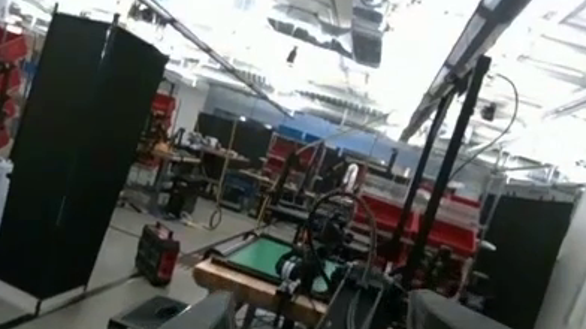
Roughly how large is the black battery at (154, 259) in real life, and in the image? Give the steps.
True size ≈ 47.5 cm
Opposite edges: (148, 280), (165, 227)
Size in the image = √((165 - 148)² + (280 - 227)²) = 56 px
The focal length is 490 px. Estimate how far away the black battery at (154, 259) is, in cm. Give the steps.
Distance from the camera = focal length × true size / size in the image = 490 × 47.5 / 56 = 415.6 cm
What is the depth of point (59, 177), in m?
3.006
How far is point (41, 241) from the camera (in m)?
3.066
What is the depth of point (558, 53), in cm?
481.1
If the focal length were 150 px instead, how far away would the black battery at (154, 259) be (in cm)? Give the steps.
Distance from the camera = focal length × true size / size in the image = 150 × 47.5 / 56 = 127.2 cm
